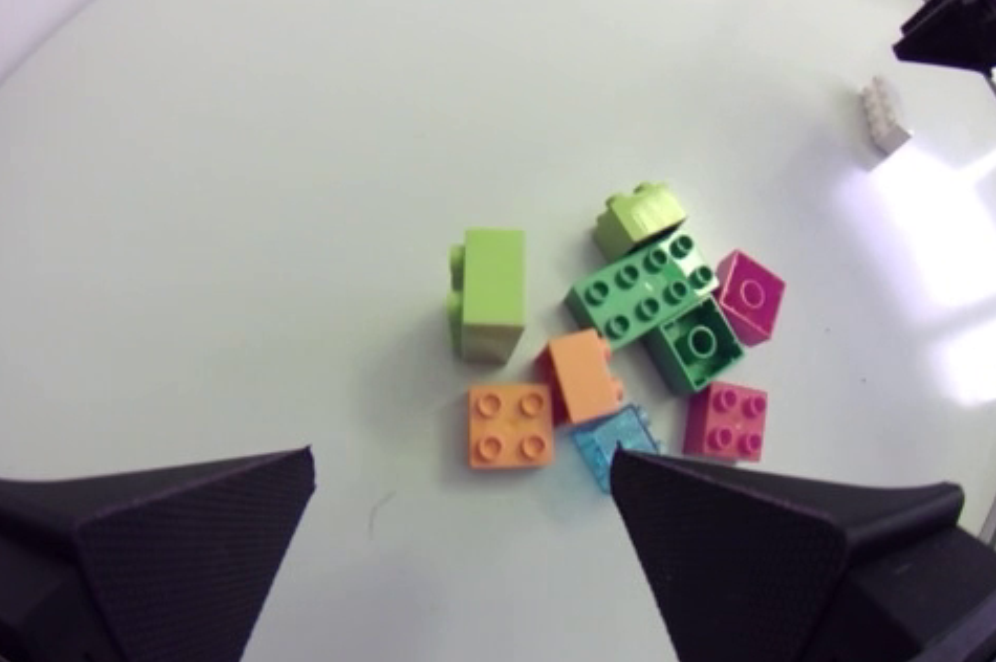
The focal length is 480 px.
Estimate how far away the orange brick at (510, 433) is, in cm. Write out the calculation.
Actual span ~ 3.1 cm
Edge pixels: (510, 384), (510, 468)
Span in pixels = 468 - 384 = 84 px
Depth = focal length * actual span / span in pixels = 480 * 3.1 / 84 = 17.7 cm
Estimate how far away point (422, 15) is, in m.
0.249
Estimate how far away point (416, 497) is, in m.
0.187
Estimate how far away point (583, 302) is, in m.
0.185
